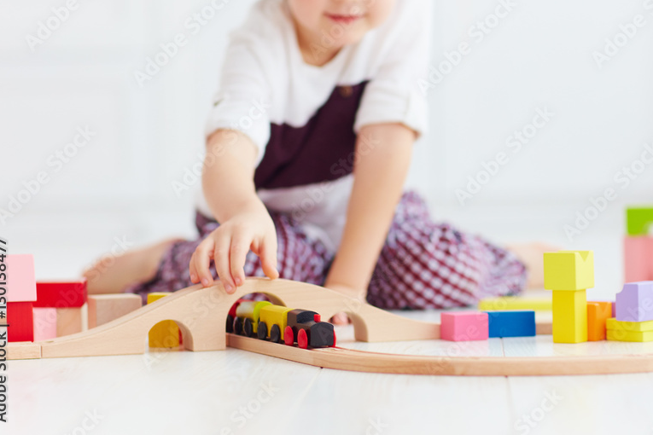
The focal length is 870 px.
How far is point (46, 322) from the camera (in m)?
0.88
